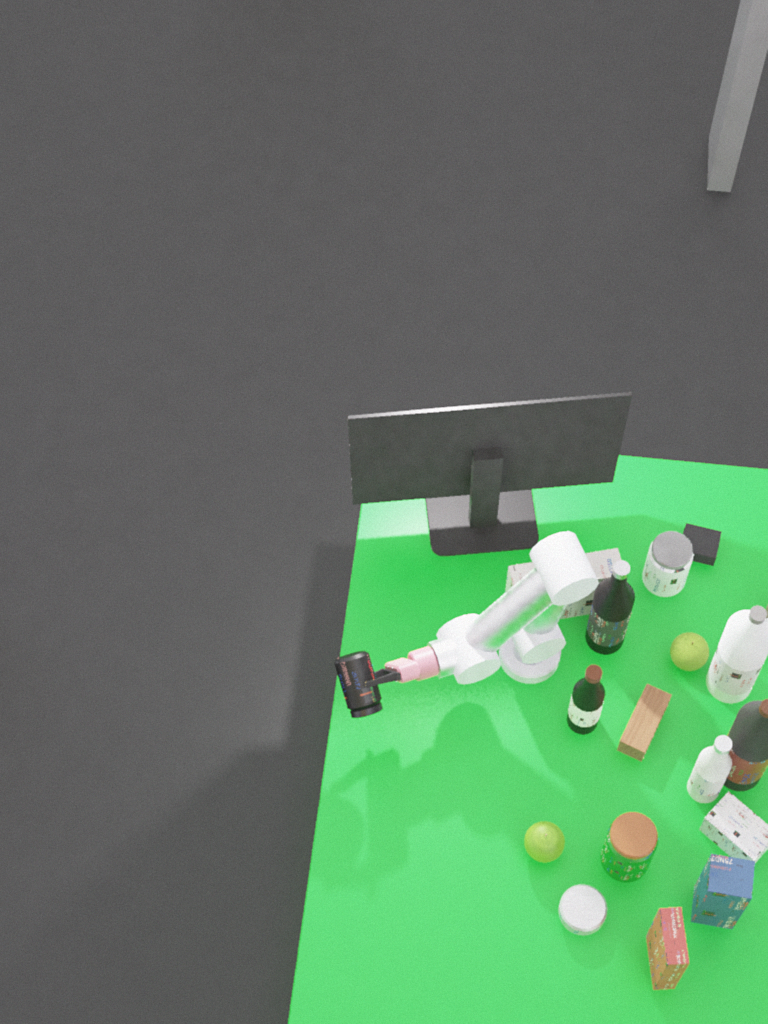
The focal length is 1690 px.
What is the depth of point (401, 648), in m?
3.301
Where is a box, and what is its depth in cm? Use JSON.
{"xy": [703, 543], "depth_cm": 336.3}
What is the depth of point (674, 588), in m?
3.312
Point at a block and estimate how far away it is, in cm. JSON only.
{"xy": [644, 722], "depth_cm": 316.7}
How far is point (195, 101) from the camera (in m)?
4.792
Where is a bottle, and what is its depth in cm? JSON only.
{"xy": [710, 771], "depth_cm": 301.4}
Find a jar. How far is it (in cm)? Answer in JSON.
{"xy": [629, 847], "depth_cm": 295.1}
